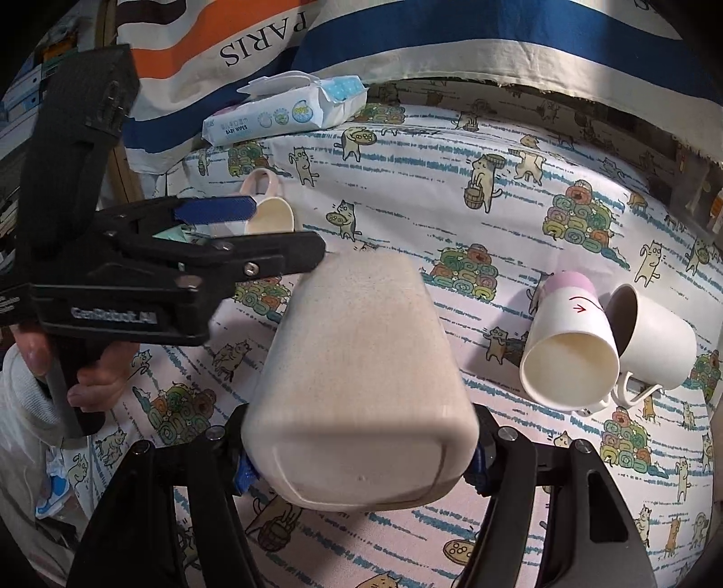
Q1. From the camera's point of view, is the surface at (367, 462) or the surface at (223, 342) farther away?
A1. the surface at (223, 342)

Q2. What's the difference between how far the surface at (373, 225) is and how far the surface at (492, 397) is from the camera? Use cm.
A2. 11.7 cm

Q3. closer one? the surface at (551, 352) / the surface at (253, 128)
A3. the surface at (551, 352)

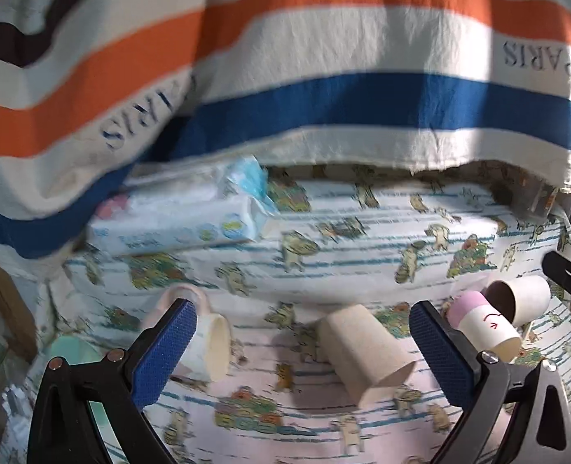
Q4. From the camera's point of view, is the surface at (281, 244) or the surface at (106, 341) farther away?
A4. the surface at (106, 341)

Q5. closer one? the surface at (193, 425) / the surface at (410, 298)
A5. the surface at (193, 425)

